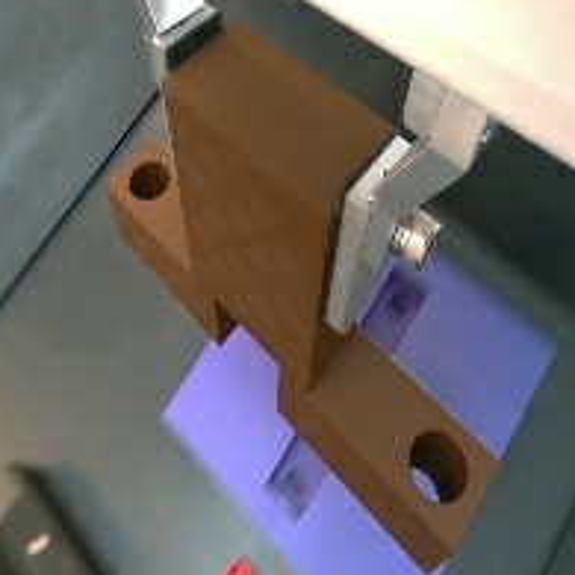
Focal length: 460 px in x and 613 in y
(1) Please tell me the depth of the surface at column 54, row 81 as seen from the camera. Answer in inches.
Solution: 19.6
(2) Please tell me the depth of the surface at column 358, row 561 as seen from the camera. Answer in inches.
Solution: 13.7
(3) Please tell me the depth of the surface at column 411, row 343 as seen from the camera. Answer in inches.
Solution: 15.5
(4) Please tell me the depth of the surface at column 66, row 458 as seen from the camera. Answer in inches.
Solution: 17.2
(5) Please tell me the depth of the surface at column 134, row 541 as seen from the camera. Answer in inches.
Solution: 16.2
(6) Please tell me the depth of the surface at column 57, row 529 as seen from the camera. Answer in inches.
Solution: 14.7
